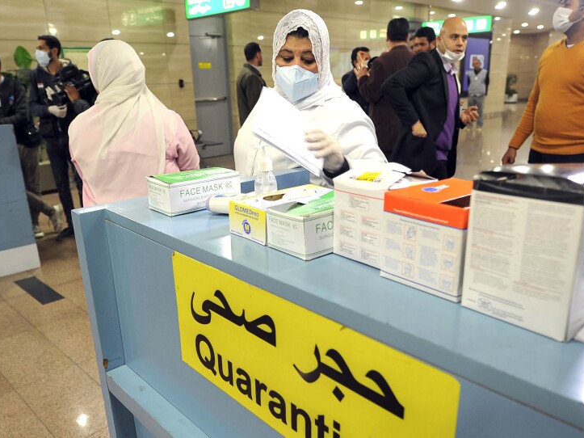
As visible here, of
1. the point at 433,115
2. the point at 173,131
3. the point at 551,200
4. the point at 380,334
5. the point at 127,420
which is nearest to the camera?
the point at 551,200

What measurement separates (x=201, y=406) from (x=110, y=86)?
1.70 meters

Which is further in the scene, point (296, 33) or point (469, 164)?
point (469, 164)

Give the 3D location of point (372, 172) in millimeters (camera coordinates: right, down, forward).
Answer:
(152, -87, 867)

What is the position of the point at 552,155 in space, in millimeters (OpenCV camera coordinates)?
(1374, -334, 2425)

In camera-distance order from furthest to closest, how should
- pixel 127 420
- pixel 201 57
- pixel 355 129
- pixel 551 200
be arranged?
pixel 201 57
pixel 355 129
pixel 127 420
pixel 551 200

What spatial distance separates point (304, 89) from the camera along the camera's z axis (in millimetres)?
1691

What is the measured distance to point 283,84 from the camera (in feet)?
5.51

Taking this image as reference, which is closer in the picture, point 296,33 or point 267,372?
point 267,372

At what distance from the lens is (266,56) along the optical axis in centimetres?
855

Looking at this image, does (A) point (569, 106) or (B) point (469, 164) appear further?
(B) point (469, 164)

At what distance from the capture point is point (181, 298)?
105 centimetres

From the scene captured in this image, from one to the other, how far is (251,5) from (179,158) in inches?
121

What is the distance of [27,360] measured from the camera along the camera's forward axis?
7.93 ft

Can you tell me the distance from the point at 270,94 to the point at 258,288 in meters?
0.58

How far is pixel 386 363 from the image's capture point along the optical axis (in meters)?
0.65

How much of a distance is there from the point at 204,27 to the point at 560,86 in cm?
659

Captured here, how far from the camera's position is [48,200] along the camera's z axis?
221 inches

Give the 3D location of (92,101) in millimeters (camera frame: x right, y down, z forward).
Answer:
(-1586, -935, 3690)

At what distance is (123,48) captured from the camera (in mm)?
2294

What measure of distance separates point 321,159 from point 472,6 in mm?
12550

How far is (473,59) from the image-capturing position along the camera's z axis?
11.2 m

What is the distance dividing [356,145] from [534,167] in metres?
1.13
